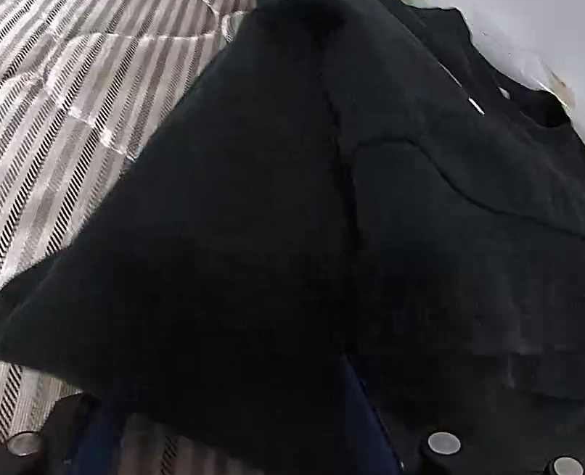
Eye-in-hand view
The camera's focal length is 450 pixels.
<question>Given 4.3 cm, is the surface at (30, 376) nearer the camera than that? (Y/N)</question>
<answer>N.</answer>
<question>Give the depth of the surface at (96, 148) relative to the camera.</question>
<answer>14.9 cm.</answer>
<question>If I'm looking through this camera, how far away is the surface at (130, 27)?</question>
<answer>19.6 cm.</answer>
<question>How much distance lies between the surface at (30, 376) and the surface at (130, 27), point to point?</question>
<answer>17.4 cm.</answer>
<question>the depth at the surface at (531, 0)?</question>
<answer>38.5 cm.</answer>
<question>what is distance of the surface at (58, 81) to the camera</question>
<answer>15.7 cm.</answer>
